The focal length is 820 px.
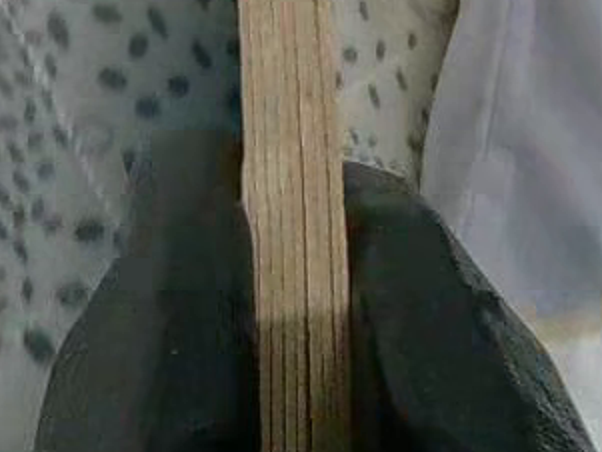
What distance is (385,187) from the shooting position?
86 millimetres

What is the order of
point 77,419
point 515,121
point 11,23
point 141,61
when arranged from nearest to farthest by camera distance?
point 77,419, point 11,23, point 141,61, point 515,121

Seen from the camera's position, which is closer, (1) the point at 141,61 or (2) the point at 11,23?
(2) the point at 11,23

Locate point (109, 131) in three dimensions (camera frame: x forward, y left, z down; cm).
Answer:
(15.8, 3.8, -1.9)

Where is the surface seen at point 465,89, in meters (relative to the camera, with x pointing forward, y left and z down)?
(0.268, -0.053, -0.045)

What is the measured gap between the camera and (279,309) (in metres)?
0.074

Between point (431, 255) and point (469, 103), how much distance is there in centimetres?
20.2

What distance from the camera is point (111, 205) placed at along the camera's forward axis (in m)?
0.155

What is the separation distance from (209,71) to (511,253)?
0.356ft

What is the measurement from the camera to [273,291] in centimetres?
7.4

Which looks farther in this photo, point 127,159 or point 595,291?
point 595,291

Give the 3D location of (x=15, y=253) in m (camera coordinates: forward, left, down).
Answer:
(0.138, 0.050, 0.005)

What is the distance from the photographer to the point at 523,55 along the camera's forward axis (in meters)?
0.265

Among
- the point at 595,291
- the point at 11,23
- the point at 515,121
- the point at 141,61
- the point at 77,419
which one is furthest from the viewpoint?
the point at 515,121

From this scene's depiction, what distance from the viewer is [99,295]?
73 mm

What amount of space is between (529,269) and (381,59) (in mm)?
72

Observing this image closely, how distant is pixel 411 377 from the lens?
0.064 m

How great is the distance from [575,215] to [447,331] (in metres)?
0.177

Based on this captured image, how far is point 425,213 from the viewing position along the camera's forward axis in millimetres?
81

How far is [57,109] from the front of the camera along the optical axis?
0.491ft

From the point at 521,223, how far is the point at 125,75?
131 mm

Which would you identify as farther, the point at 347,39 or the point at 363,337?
the point at 347,39

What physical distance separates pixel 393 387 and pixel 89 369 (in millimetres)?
23
